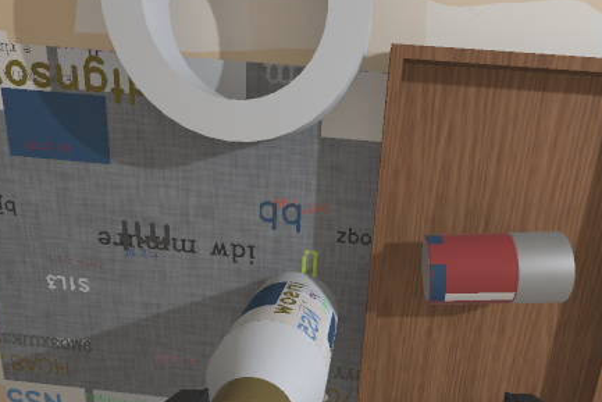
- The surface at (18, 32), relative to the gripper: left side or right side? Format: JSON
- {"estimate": "left"}
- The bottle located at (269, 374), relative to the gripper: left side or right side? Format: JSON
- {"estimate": "left"}
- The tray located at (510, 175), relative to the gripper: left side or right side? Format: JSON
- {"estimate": "right"}
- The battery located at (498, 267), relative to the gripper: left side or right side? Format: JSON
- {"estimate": "right"}
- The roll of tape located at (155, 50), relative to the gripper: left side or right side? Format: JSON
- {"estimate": "left"}
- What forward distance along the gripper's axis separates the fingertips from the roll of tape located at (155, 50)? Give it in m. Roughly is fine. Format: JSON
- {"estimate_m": 0.07}
